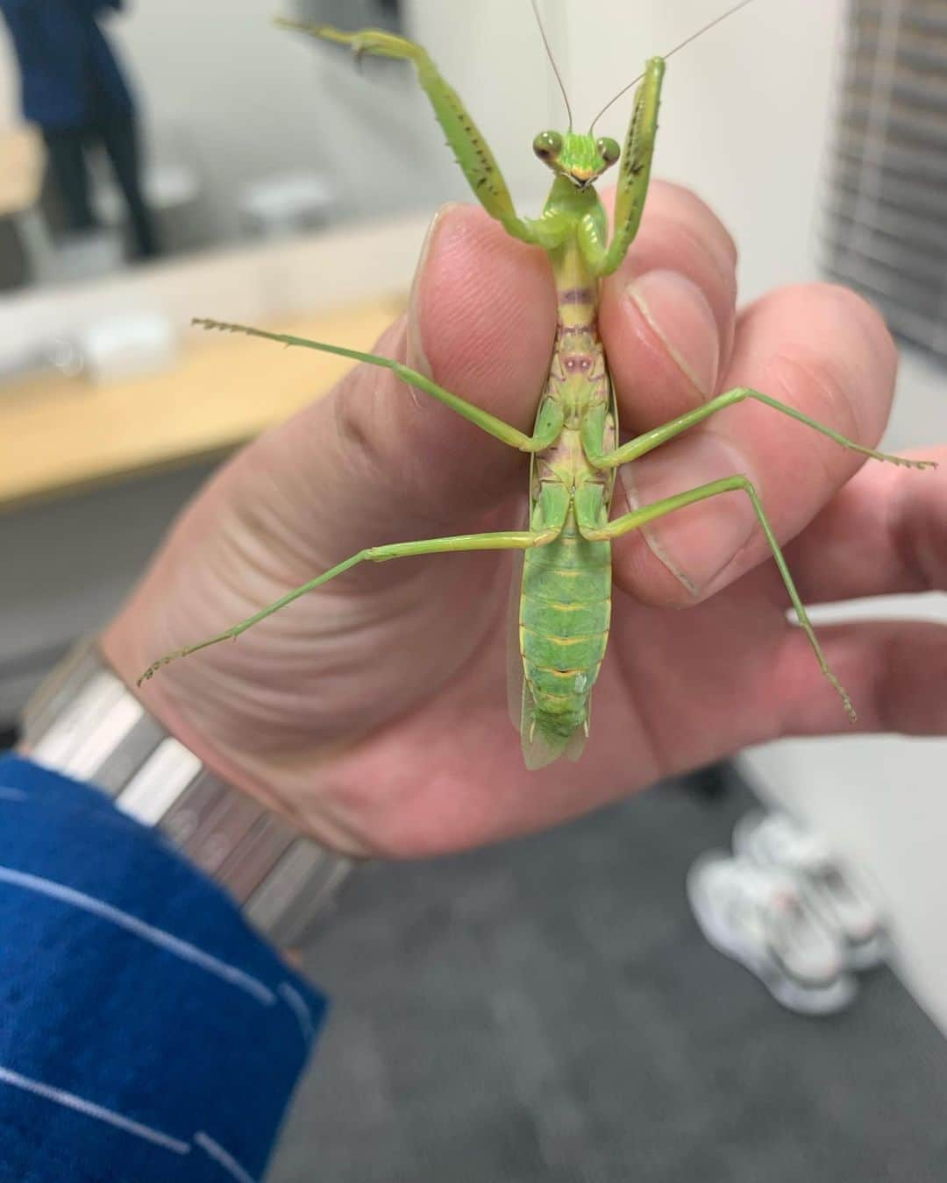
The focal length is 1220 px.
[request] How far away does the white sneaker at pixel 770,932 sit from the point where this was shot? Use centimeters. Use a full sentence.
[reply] The white sneaker at pixel 770,932 appears at a camera distance of 144.8 cm.
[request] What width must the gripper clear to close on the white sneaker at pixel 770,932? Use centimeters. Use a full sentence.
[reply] The physical width of the white sneaker at pixel 770,932 comes out to 10.7 cm.
